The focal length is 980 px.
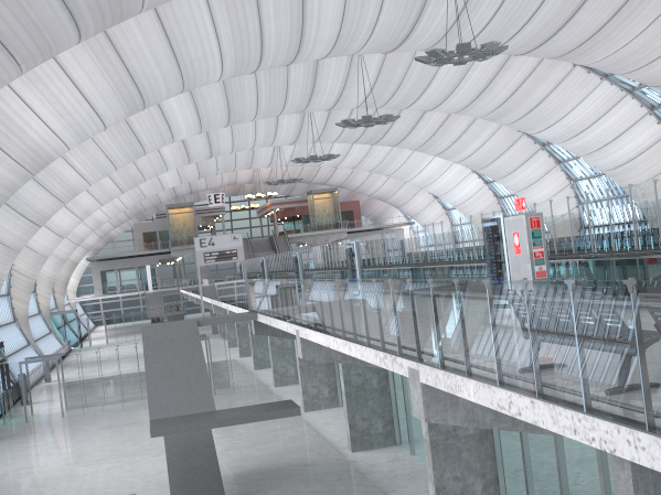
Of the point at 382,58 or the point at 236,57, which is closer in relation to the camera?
the point at 236,57

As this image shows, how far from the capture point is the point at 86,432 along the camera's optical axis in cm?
4346

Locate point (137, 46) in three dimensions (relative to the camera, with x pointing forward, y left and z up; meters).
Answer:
(42.32, 8.27, 8.62)

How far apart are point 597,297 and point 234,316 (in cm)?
2394

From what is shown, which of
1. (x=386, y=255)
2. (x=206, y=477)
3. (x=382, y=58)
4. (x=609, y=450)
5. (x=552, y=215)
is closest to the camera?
(x=609, y=450)

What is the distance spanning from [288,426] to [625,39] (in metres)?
26.8

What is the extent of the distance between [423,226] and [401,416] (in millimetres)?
6531

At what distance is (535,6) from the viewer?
46.9 m

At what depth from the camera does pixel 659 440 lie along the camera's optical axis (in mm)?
6516

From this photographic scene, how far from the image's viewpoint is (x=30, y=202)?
61251mm

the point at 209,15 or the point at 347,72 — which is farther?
the point at 347,72

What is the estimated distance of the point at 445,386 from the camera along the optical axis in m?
11.3

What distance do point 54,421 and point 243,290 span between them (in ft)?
62.6

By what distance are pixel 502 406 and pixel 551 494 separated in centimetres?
1143

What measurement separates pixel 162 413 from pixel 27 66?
1174 centimetres

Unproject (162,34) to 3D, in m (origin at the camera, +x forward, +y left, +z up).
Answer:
(42.37, 7.20, 9.15)

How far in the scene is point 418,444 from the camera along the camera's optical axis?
3010 cm

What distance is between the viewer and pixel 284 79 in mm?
62340

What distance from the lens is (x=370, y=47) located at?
1980 inches

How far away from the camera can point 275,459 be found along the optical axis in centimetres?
3248

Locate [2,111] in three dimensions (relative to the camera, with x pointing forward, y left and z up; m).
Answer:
(41.34, 13.66, 5.66)

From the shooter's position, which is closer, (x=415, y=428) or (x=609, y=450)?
(x=609, y=450)

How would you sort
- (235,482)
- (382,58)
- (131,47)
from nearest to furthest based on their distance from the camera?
(235,482) < (131,47) < (382,58)
